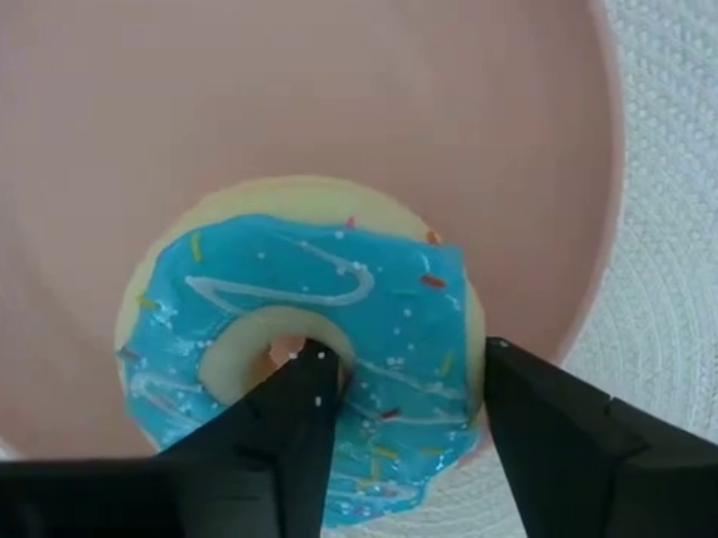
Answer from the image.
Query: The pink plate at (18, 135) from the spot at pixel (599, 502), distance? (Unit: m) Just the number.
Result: 0.165
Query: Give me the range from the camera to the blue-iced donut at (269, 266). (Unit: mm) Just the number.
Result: 90
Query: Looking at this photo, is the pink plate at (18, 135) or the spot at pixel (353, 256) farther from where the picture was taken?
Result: pink plate at (18, 135)
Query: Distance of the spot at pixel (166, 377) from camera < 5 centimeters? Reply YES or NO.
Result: NO
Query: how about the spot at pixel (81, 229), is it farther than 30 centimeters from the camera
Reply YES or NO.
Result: NO
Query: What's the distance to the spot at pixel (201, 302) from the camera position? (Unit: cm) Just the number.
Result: 9.2
